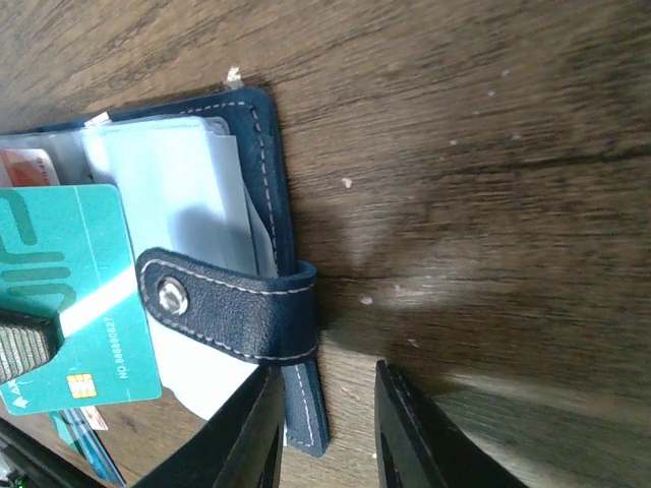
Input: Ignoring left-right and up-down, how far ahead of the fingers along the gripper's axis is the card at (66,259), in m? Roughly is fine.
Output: 0.04
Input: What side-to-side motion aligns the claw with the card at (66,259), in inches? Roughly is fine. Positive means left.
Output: +3
